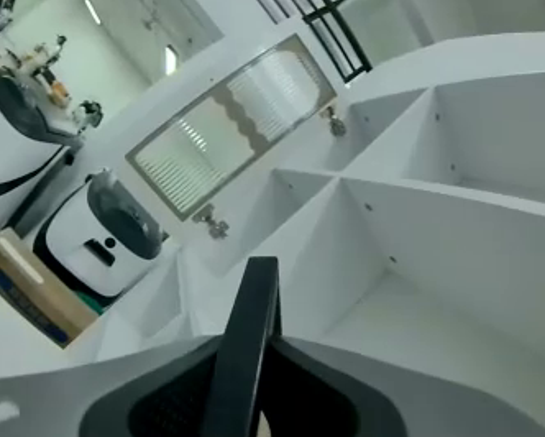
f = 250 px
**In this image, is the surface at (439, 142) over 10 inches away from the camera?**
yep

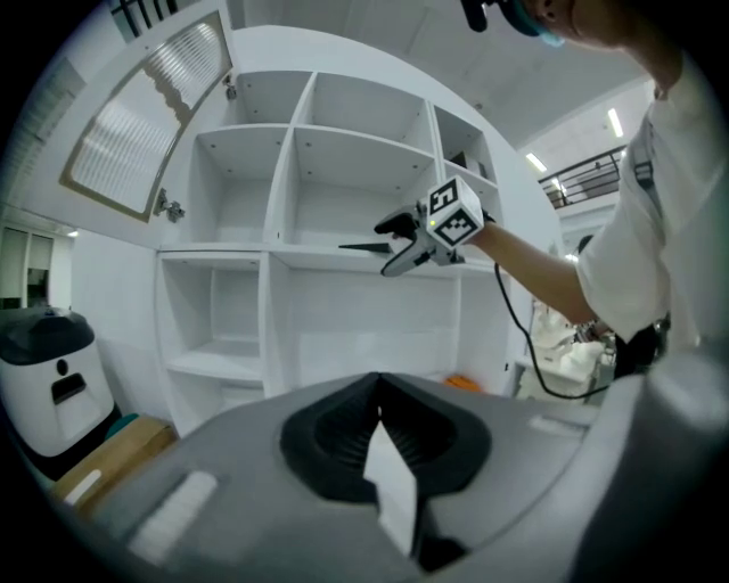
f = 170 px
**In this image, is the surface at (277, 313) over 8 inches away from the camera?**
yep

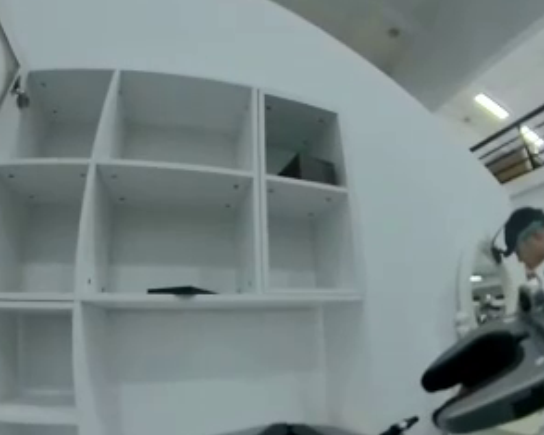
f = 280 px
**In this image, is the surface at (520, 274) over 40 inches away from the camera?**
yep

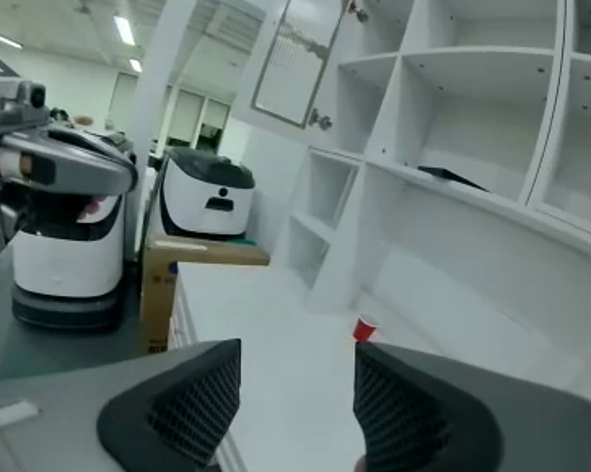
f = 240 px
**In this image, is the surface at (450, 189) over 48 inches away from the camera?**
nope

